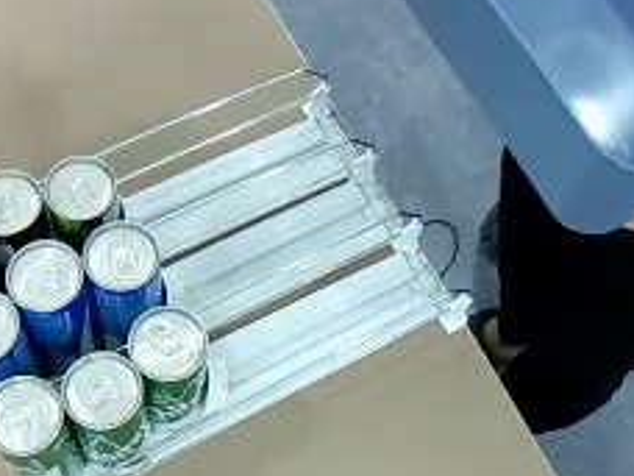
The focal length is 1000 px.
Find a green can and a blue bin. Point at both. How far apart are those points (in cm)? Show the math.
Green can: at (101, 388), depth ≈ 61.6 cm
Blue bin: at (596, 6), depth ≈ 67.3 cm
Difference in the image plane ≈ 42.4 cm
Depth difference = 67.3 − 61.6 = 5.7 cm
Total distance = √(difference in the image plane² + depth difference²) = √(42.4² + 5.7²) = 42.8 cm
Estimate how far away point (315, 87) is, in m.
0.887
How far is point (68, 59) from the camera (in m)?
0.858
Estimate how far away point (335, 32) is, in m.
2.016
